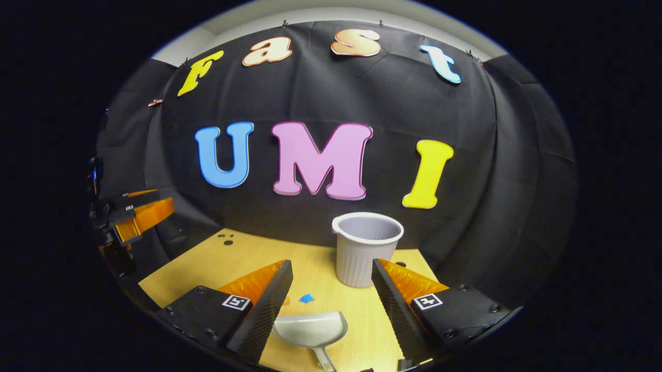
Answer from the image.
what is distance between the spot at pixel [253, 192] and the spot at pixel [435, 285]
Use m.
0.715 m
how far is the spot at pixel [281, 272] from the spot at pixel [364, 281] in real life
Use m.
0.464 m
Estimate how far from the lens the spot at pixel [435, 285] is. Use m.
0.080 m
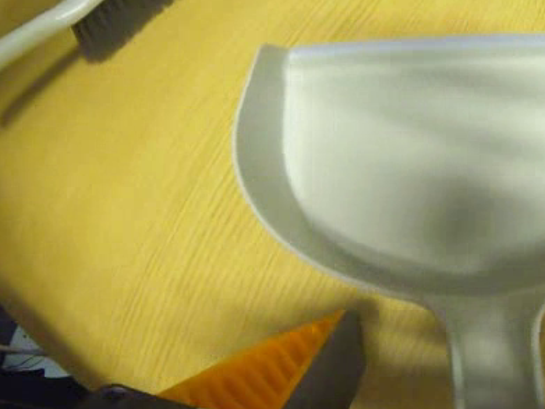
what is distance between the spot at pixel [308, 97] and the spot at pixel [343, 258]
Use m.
0.101 m
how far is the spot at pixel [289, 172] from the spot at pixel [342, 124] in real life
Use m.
0.038 m
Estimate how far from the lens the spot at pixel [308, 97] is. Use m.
0.232 m
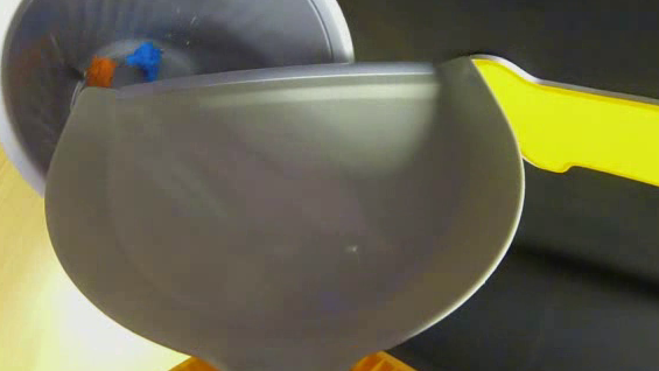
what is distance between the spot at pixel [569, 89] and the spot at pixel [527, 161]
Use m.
0.137 m
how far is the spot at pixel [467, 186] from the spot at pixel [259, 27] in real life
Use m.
0.208 m
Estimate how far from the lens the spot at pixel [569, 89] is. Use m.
0.195 m
